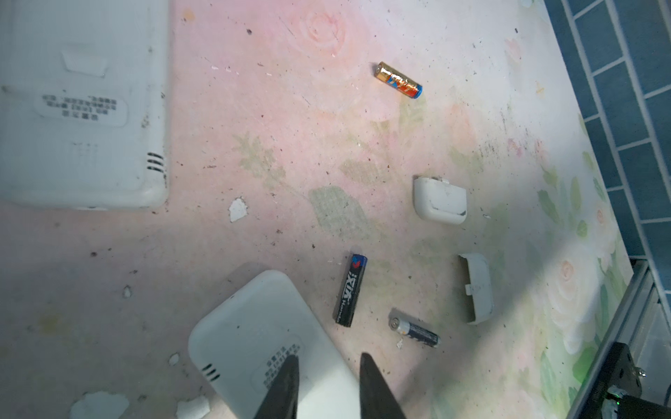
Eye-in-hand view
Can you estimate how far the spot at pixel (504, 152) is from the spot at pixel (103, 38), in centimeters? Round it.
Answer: Approximately 33 cm.
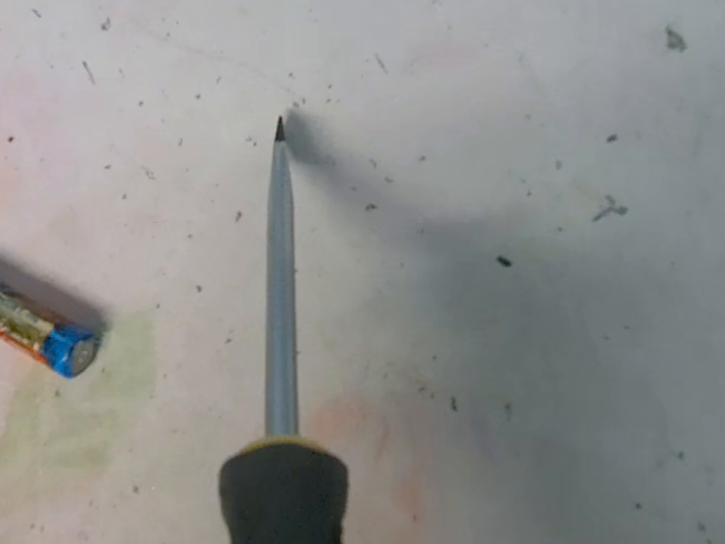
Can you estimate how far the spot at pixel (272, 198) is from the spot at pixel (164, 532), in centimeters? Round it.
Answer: Approximately 7 cm.
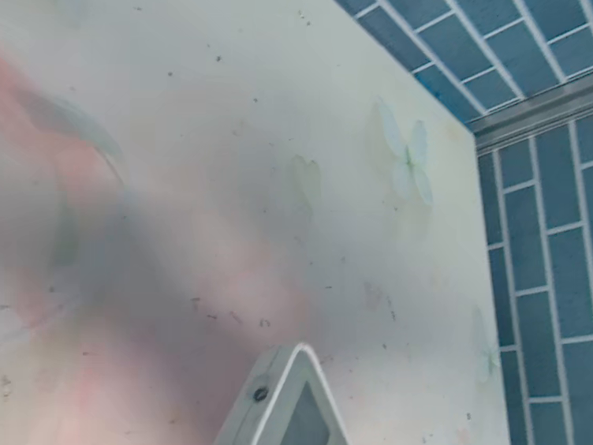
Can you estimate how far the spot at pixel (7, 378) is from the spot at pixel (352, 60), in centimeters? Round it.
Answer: Approximately 38 cm.
